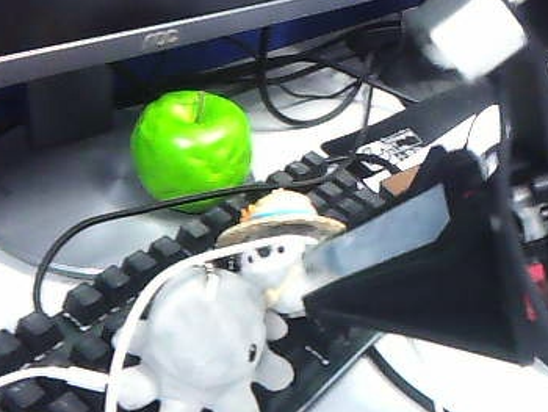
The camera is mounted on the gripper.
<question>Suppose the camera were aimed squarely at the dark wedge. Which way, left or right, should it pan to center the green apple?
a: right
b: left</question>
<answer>b</answer>
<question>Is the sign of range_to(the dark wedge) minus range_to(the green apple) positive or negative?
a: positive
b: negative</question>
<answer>b</answer>
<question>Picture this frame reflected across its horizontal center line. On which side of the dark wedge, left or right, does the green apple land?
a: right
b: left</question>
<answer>b</answer>
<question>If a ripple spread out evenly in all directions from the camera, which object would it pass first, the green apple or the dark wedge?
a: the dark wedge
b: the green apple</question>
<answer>a</answer>
